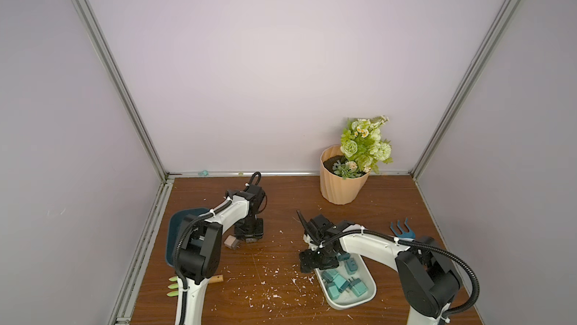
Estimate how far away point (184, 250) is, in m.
0.591
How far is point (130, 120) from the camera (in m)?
1.004
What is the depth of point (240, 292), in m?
0.889
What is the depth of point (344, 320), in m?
0.828
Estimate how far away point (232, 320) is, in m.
0.834
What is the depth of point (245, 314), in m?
0.846
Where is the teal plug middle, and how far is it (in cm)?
(340, 283), 87.0 cm
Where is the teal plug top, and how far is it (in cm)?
(333, 291), 84.2 cm
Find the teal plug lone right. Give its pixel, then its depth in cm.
(351, 266), 89.1 cm
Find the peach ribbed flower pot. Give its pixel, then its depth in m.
(336, 189), 1.034 m
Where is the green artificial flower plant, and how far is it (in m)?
(363, 145), 0.943 m
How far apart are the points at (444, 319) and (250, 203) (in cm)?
52.7
